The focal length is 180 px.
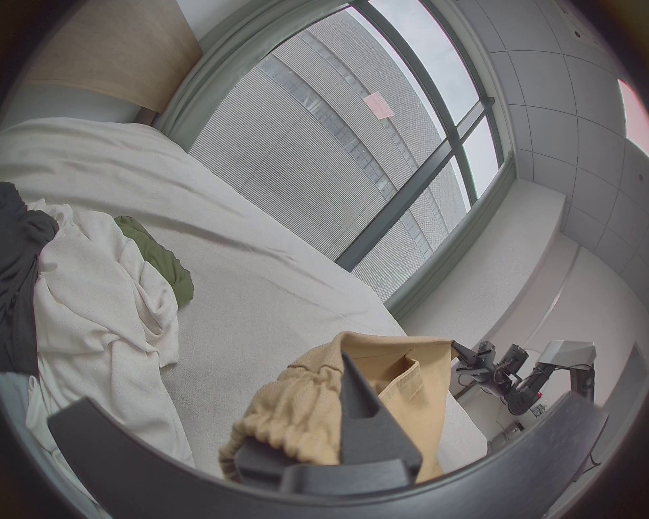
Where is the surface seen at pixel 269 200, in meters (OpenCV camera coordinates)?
(-0.362, -0.390, 1.092)

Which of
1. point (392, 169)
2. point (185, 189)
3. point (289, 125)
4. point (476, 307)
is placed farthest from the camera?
point (476, 307)

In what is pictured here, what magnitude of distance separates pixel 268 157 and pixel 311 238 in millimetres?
656

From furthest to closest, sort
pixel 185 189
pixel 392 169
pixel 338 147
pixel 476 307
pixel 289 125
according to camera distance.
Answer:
pixel 476 307
pixel 392 169
pixel 338 147
pixel 289 125
pixel 185 189

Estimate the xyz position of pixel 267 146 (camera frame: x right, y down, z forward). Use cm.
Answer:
(-34.8, -69.9, 93.2)

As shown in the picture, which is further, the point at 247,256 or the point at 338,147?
the point at 338,147

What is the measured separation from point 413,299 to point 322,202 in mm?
1419

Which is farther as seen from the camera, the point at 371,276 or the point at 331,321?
the point at 371,276

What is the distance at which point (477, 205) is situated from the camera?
1530 millimetres

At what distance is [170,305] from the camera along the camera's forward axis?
0.498ft

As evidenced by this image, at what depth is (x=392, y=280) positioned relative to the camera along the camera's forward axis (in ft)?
5.62

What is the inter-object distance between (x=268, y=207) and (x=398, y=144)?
1.13 metres

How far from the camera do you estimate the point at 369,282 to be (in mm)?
1634

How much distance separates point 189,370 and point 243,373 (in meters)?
0.07

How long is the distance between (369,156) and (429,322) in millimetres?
1806

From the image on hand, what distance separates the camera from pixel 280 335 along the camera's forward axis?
0.29m

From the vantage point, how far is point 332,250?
4.829 ft

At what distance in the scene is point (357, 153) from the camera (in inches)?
44.72

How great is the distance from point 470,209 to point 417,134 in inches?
44.04

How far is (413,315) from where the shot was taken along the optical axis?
1903mm

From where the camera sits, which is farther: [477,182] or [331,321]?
[477,182]

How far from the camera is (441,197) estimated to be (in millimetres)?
1453

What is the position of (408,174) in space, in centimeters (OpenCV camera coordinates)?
(73.2, -74.0, 134.4)
